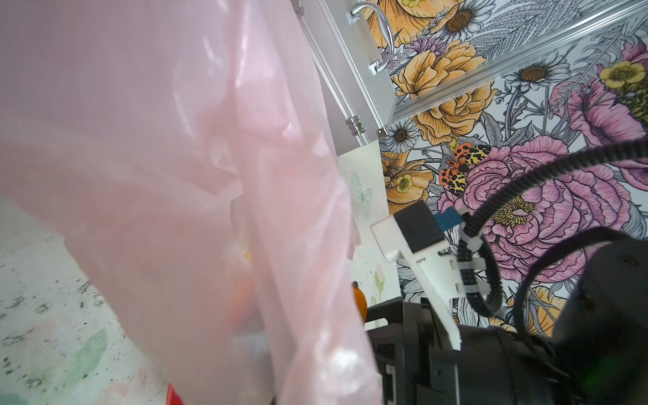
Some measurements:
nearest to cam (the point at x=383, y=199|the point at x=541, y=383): the point at x=541, y=383
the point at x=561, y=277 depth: 21 inches
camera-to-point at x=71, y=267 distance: 7 inches
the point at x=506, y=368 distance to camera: 5 inches
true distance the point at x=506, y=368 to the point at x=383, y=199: 24 inches
